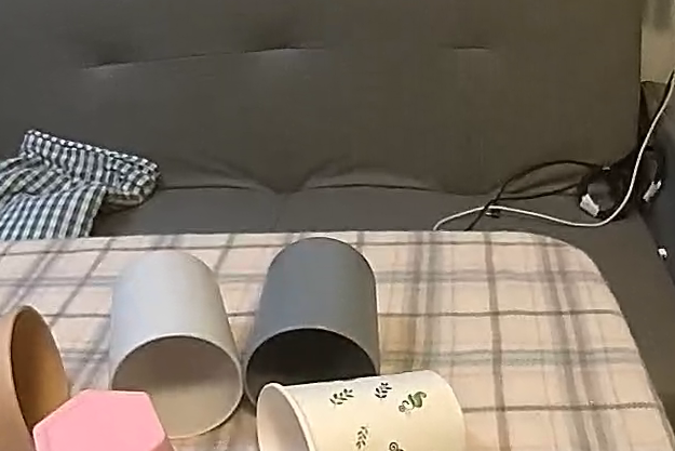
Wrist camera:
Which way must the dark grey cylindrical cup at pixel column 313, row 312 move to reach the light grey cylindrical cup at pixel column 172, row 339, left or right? left
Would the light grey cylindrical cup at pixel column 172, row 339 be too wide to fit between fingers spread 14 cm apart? No
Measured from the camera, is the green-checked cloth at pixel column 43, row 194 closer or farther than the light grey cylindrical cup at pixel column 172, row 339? farther
